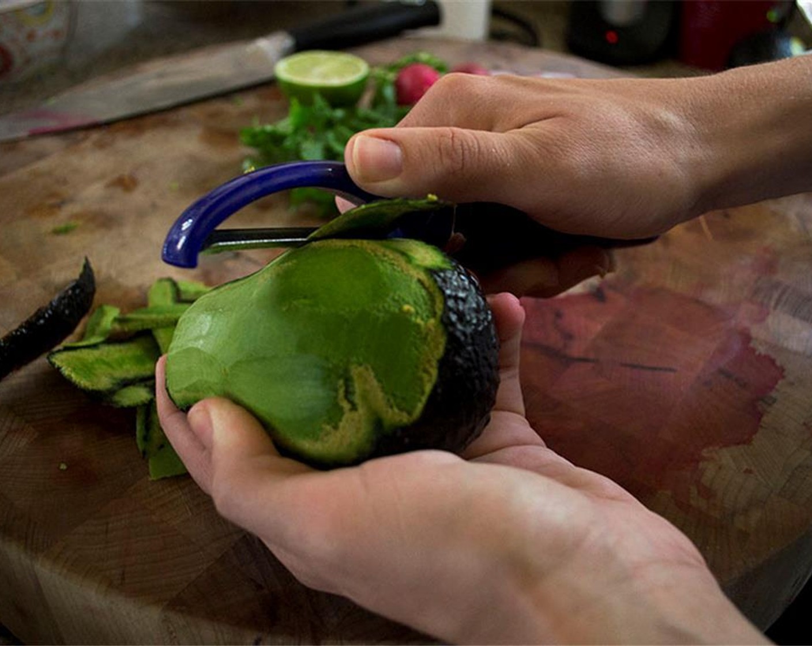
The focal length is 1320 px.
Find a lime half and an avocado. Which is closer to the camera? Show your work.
Lime half: pixel (322, 77), depth ≈ 71.3 cm
Avocado: pixel (344, 351), depth ≈ 39.3 cm
Comparison: 39.3 < 71.3
Closer to the camera: avocado
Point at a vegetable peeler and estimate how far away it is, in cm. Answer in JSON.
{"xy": [393, 218], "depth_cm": 43.1}
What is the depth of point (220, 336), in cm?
41.8
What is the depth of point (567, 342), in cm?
54.2
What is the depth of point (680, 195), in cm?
49.6
